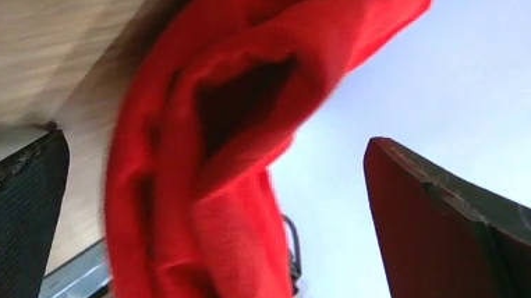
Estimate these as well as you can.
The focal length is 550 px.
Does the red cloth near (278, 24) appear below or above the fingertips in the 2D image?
The red cloth near (278, 24) appears above the fingertips in the 2D image.
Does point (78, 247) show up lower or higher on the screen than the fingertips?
Point (78, 247) is lower in the photo.
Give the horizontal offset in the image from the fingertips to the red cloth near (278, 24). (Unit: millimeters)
13mm to the right, roughly.
